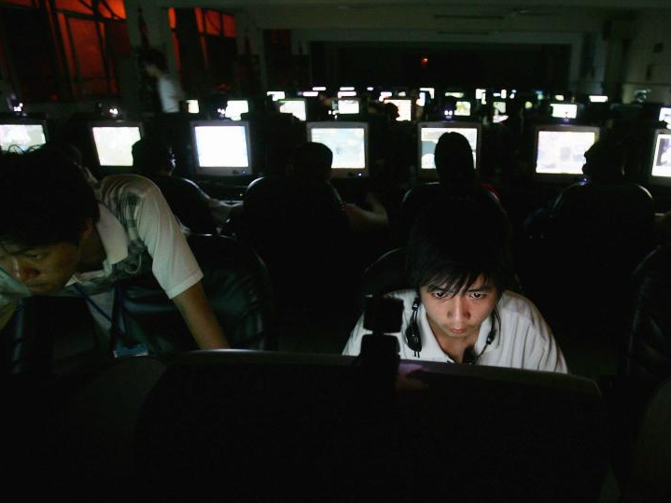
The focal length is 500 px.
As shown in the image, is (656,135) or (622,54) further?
(622,54)

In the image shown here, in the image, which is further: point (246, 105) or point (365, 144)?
point (246, 105)

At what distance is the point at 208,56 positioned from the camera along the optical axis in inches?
458

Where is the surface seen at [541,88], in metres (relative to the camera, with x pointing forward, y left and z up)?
(17.12, -7.03, 5.56)

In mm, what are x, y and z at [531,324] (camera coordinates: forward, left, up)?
(1201, -468, -174)

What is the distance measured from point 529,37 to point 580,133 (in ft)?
42.2

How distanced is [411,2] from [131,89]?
14.9 ft

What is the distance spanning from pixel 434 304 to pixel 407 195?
1.42 m

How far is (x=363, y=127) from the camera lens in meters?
4.04

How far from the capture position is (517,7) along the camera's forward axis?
1056 centimetres

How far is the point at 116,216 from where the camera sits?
125 centimetres

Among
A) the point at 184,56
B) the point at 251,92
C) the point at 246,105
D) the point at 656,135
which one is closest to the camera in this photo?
the point at 656,135

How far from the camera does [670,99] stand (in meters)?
9.37

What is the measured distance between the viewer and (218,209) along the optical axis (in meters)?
3.24

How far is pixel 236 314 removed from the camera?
1.43 m

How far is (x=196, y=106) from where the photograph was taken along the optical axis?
327 inches

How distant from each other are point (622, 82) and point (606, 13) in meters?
1.89

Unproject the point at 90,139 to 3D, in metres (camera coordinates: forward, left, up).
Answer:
(4.32, 2.09, 0.96)

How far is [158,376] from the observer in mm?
523

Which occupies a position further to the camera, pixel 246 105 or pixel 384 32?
pixel 384 32

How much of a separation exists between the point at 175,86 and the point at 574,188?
4.44 metres

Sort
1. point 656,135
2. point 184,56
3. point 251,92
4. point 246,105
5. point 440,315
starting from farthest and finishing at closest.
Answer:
point 251,92, point 184,56, point 246,105, point 656,135, point 440,315

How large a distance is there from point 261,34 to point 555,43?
8.62 metres
